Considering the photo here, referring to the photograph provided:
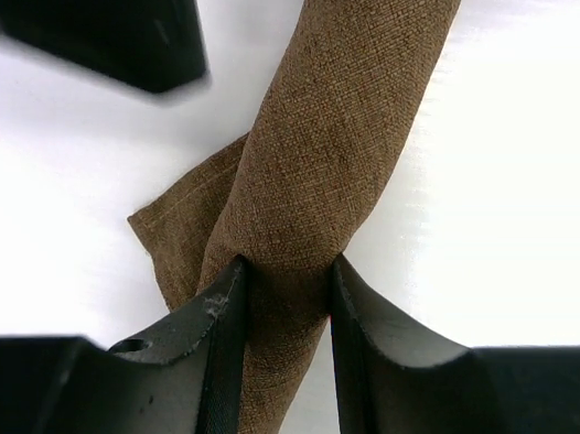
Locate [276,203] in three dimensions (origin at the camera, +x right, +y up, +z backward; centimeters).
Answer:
(-0.4, 0.4, -12.5)

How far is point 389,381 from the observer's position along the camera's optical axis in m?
0.064

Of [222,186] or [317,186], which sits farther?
[222,186]

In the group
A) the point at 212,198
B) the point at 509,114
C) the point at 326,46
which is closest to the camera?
the point at 326,46

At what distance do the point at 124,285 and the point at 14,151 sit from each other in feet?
0.234

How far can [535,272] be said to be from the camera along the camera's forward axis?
5.68 inches

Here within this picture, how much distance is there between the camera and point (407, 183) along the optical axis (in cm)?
14.9

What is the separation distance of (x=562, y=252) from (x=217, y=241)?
0.113 metres

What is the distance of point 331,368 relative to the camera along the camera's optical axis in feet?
0.554

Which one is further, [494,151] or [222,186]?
[222,186]

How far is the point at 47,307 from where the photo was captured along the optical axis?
182 mm

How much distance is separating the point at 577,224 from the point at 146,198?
0.152m

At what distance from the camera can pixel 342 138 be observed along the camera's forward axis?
0.121 metres

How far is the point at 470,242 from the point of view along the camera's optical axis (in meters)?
0.146

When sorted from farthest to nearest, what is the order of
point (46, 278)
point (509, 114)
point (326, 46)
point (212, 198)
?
point (46, 278) → point (212, 198) → point (509, 114) → point (326, 46)

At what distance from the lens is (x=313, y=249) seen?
0.418 ft

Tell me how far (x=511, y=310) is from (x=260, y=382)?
87 mm

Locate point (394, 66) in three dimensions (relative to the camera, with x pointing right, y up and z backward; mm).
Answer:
(28, 41, -118)

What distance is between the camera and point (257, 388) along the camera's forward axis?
0.454 ft

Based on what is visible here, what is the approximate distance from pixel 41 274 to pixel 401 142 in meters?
0.154

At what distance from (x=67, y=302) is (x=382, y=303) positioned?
0.454ft

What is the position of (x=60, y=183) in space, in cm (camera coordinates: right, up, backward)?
(-9.2, 1.3, -17.4)

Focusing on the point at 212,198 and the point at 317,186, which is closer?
the point at 317,186
